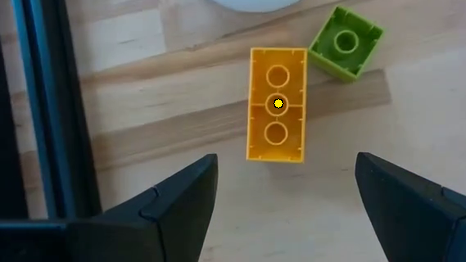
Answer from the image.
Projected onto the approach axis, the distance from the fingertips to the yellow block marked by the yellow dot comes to 4.8 cm.
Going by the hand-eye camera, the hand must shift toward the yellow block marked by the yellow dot up.
